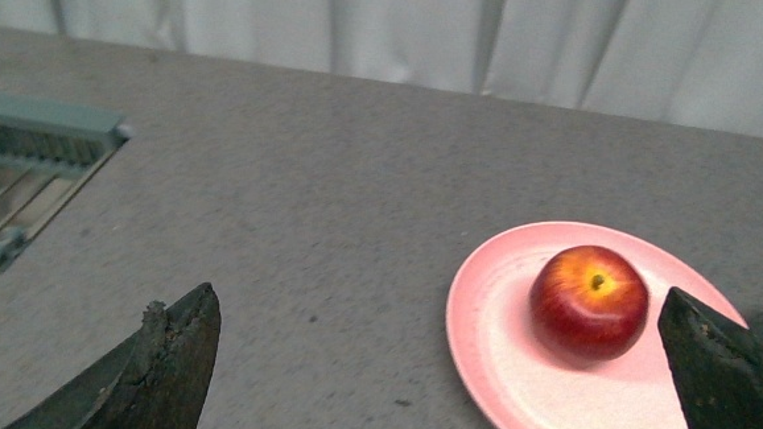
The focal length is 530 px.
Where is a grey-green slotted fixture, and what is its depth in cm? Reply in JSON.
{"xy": [33, 151], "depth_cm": 62.7}
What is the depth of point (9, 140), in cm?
62.4
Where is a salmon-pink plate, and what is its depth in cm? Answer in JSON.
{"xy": [605, 424], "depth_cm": 35.3}
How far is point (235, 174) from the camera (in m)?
0.54
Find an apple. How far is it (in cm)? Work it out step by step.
Position in the image: (588, 292)
Endpoints: (551, 351), (625, 259)
Size in pixels = sqrt((625 - 551)^2 + (351 - 259)^2) = 118 px
Actual size: about 8.1 cm
Distance from the camera = focal length * actual size / size in pixels = 530 * 8.1 / 118 = 36.4 cm
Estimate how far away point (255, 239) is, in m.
0.47
